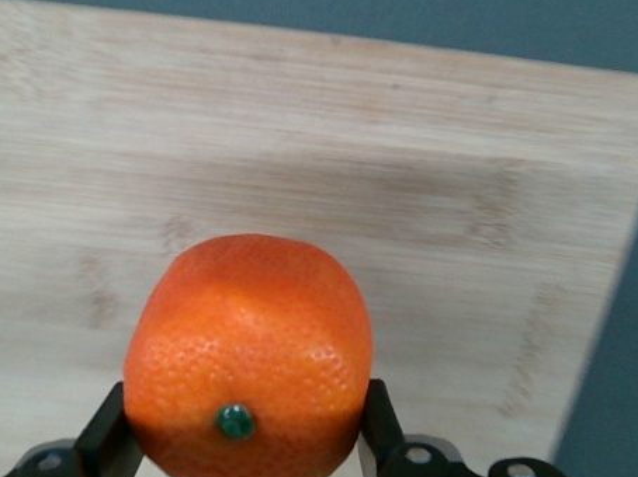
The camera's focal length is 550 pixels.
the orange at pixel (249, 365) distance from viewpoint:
12 cm
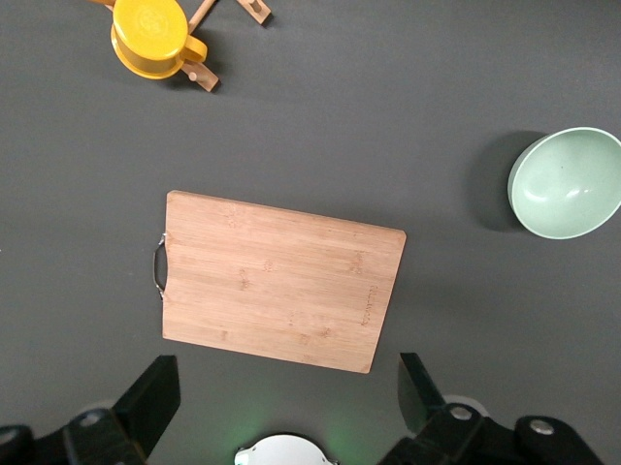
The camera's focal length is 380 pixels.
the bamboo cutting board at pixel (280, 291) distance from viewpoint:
55 cm
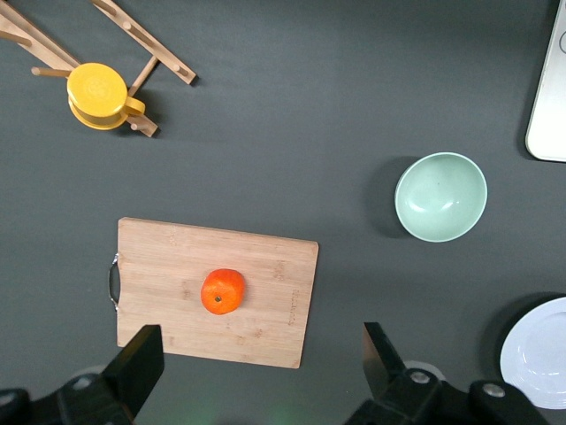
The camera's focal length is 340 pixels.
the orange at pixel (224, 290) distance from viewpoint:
53 cm
